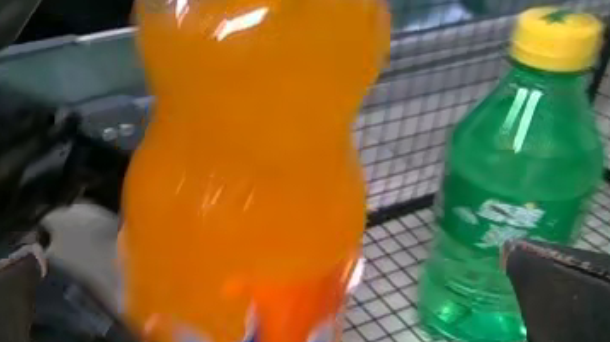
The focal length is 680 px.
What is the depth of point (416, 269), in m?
0.370
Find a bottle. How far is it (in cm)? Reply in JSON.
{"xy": [523, 172], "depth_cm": 25.7}
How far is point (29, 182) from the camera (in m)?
0.227
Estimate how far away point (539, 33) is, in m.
0.247
